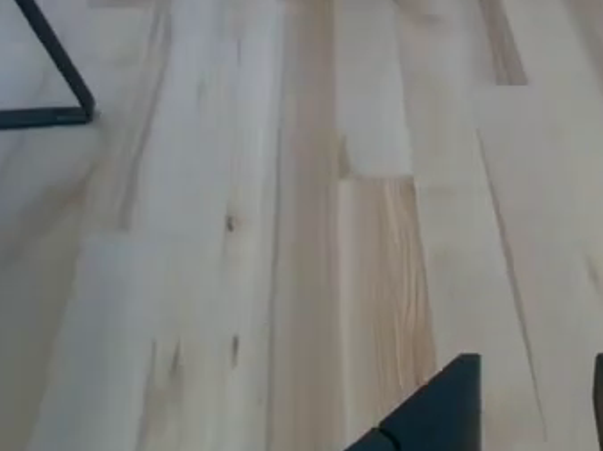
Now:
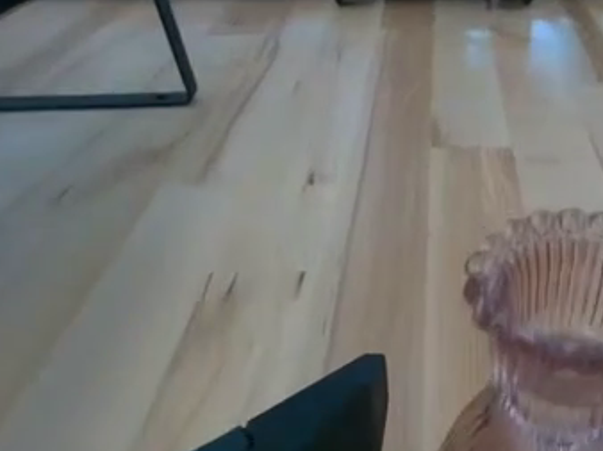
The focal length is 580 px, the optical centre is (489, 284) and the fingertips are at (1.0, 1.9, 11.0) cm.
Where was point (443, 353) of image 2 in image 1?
[360, 421]
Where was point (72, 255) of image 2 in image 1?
[20, 328]
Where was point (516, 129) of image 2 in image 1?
[417, 150]
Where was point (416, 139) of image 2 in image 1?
[324, 167]
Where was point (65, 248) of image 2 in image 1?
[10, 320]
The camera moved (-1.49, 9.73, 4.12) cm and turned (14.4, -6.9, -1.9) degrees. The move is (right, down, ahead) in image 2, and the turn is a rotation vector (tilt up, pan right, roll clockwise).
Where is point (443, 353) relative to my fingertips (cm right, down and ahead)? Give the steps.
In image 1: (360, 421)
Lens distortion: small
With the camera's turn undone = (360, 421) rotated by (-14.4, 6.9, 1.9) degrees = (416, 580)
Disparity in y = 580 - 353 = 227 px
Pixels from centre = 580 - 284 = 296 px
Depth = (focal length * move down - pixels from centre * move ahead) / disparity = (580 * 9.73 - 296 * 4.12) / 227 = (5643.4 - 1219.52) / 227 = 4423.88 / 227 = 19.5 cm
Right of the camera = (x - centre x) * depth / focal length = (443 - 489) * 19.5 / 580 = -1.5 cm
Down from the camera = (y - centre y) * depth / focal length = (353 - 284) * 19.5 / 580 = 2.3 cm
Offset = (right, down, depth) - fingertips = (-1.5, 2.3, 19.5) - (1.0, 1.9, 11.0) = (-2.5, 0.4, 8.5) cm
Would closing now pinch that exact spot? no
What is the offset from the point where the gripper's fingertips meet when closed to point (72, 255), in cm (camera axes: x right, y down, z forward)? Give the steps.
In image 1: (20, 328)
Lens distortion: small
With the camera's turn undone = (20, 328) rotated by (-14.4, 6.9, 1.9) degrees = (104, 456)
Disparity in y = 456 - 255 = 201 px
Pixels from centre = 456 - 284 = 172 px
Depth = (focal length * move down - pixels from centre * move ahead) / disparity = (580 * 9.73 - 172 * 4.12) / 201 = (5643.4 - 708.64) / 201 = 4934.76 / 201 = 24.6 cm
Right of the camera ~ -18.0 cm
Down from the camera ~ -1.2 cm
Offset = (right, down, depth) - fingertips = (-18.0, -1.2, 24.6) - (1.0, 1.9, 11.0) = (-19.0, -3.1, 13.6) cm
Would closing now pinch that exact spot? no
